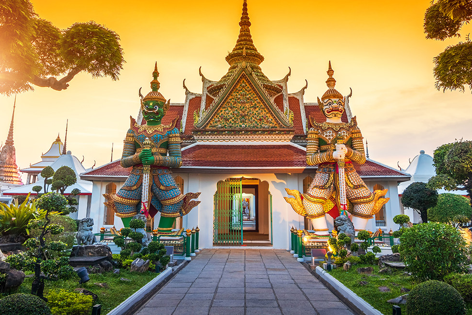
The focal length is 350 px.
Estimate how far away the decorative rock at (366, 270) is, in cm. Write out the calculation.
Edge pixels: (357, 271), (373, 270)
Physical span ≈ 32.7 cm
Span in the image = √((373 - 357)² + (271 - 270)²) = 16 px
Depth = focal length · physical span / span in the image = 350 · 32.7 / 16 = 715.3 cm
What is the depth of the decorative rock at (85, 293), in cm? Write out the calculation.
Edge pixels: (75, 288), (97, 299)
Physical span ≈ 35.4 cm
Span in the image = √((97 - 75)² + (299 - 288)²) = 25 px
Depth = focal length · physical span / span in the image = 350 · 35.4 / 25 = 495.6 cm
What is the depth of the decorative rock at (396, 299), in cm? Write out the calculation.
Edge pixels: (386, 302), (408, 295)
Physical span ≈ 32.5 cm
Span in the image = √((408 - 386)² + (302 - 295)²) = 23 px
Depth = focal length · physical span / span in the image = 350 · 32.5 / 23 = 494.6 cm
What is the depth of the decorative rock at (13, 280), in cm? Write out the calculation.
Edge pixels: (5, 278), (24, 278)
Physical span ≈ 27.1 cm
Span in the image = 24 - 5 = 19 px
Depth = focal length · physical span / span in the image = 350 · 27.1 / 19 = 499.2 cm
